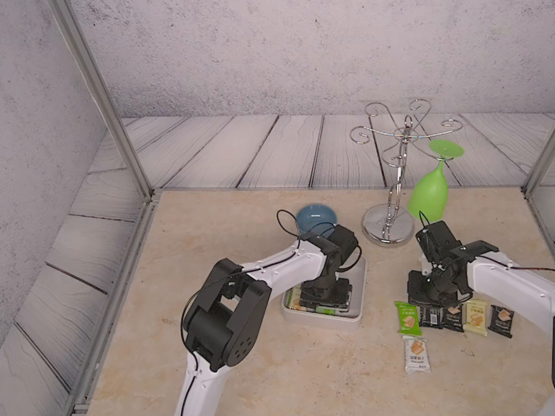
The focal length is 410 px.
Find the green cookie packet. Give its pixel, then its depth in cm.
(408, 316), 94.9 cm
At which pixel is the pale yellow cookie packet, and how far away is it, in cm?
(475, 311), 95.9 cm
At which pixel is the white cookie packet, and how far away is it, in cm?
(417, 358), 88.2 cm
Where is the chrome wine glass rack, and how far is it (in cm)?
(391, 224), 112.6 cm
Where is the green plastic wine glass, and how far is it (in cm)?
(428, 193), 89.6 cm
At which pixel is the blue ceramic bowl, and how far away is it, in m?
(311, 220), 1.127 m
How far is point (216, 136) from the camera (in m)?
1.134
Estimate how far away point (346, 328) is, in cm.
94.7
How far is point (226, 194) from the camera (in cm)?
124.6
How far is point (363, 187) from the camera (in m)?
1.276
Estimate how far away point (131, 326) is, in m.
0.969
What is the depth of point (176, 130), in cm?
111.2
